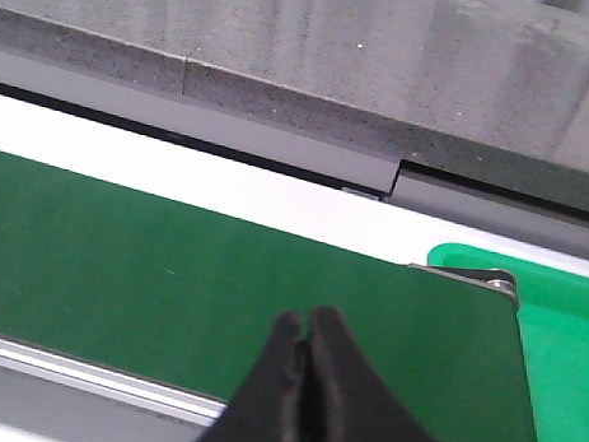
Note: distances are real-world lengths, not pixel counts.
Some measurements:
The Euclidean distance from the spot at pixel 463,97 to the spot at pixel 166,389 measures 0.453 metres.
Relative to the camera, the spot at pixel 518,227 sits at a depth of 0.618 metres.
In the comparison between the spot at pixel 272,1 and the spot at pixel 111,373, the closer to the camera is the spot at pixel 111,373.
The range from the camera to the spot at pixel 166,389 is 0.322 metres.
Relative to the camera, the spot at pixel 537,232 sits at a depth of 0.616 metres.
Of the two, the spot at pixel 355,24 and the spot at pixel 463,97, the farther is the spot at pixel 355,24.
